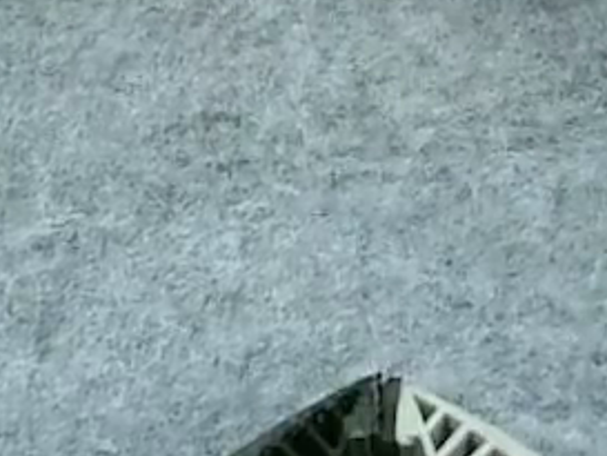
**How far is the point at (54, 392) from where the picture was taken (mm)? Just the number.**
180

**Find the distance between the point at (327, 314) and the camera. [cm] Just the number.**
16.9

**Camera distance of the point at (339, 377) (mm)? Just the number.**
164

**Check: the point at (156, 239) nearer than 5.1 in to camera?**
No

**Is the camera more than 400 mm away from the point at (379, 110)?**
No

